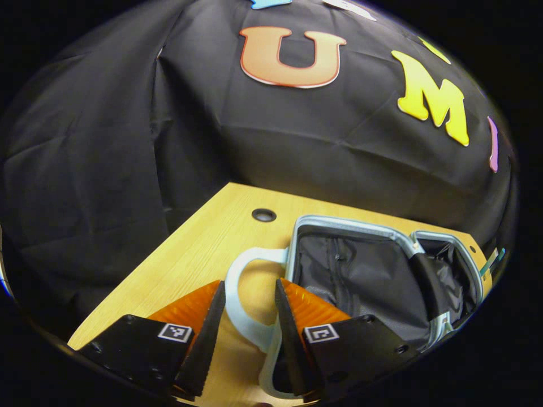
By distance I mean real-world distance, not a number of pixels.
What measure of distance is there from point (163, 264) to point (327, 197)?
1.355ft

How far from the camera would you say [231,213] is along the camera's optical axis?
1.150 ft

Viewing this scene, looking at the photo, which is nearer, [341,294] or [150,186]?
[341,294]

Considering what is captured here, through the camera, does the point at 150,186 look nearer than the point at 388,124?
No

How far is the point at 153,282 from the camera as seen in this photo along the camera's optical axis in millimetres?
163

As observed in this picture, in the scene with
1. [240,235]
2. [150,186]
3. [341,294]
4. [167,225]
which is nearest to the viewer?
[341,294]

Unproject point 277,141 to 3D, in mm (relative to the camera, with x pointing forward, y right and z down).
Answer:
(400, 16, -167)

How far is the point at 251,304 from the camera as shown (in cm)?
17.3

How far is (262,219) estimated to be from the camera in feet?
1.154

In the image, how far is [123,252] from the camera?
41.2 cm

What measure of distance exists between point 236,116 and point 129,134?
0.968 ft

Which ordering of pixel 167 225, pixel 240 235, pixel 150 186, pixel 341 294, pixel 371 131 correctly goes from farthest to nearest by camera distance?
1. pixel 167 225
2. pixel 150 186
3. pixel 371 131
4. pixel 240 235
5. pixel 341 294

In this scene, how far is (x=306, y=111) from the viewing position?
1.169ft

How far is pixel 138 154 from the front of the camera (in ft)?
1.218

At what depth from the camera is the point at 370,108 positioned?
323 millimetres

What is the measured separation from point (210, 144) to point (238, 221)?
25.4 centimetres

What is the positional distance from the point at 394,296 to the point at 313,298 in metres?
0.149

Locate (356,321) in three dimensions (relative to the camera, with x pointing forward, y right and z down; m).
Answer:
(0.065, 0.045, 0.068)

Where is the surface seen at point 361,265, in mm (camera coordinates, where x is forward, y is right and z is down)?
(212, 126, 95)

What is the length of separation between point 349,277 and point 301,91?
422 mm

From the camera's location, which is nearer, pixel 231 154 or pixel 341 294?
pixel 341 294

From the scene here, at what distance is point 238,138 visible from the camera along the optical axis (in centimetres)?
40.6

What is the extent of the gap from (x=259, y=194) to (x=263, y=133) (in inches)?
6.79
